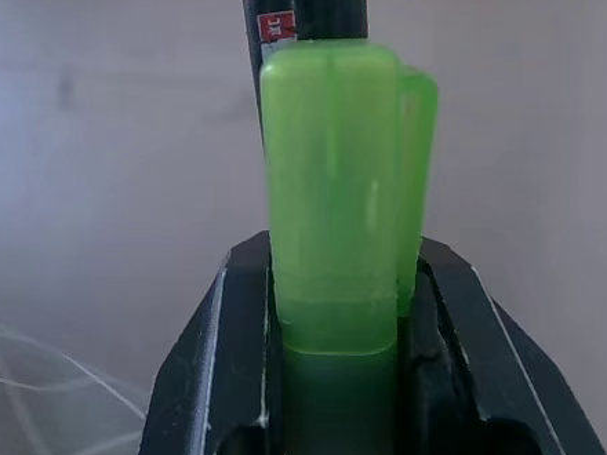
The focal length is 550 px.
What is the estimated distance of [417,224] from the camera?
6.9cm

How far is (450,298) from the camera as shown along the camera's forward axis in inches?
2.75

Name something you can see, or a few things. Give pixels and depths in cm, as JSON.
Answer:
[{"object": "stubby bright green marker", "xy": [338, 184], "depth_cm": 6.0}]

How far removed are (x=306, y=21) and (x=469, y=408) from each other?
52 mm

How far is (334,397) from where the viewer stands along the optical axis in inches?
2.69

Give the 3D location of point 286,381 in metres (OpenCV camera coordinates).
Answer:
(-0.002, 0.019, 0.068)

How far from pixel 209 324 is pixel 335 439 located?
0.022 m

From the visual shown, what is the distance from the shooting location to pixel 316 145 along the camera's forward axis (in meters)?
0.059

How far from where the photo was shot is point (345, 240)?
0.061m

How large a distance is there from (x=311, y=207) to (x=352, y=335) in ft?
0.054

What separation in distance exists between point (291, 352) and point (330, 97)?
0.031 metres

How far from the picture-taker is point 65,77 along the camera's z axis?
0.382 m

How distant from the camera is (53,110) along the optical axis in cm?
36.6

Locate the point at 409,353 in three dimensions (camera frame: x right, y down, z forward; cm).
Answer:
(1.2, 1.5, 6.5)

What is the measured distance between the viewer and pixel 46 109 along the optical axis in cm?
36.9
